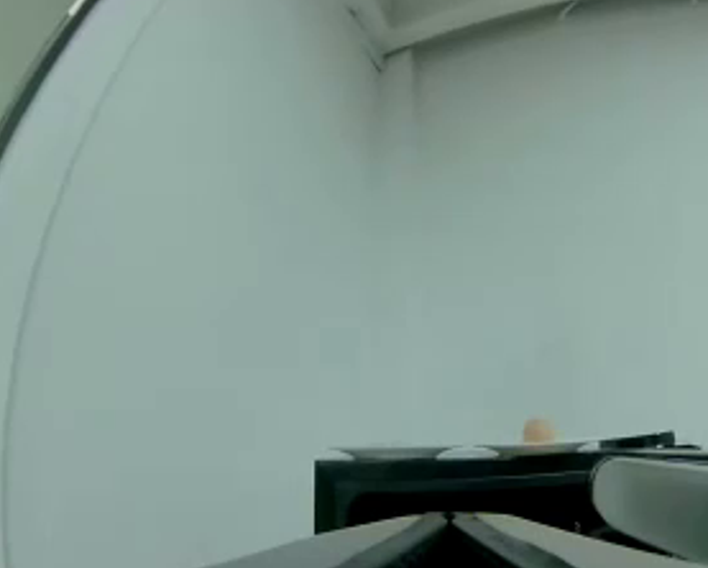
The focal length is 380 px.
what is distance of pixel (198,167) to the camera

31.8 inches.

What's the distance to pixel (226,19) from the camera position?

35.8 inches.

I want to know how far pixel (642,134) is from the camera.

40.2 inches.

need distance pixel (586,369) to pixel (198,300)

38.5 inches.

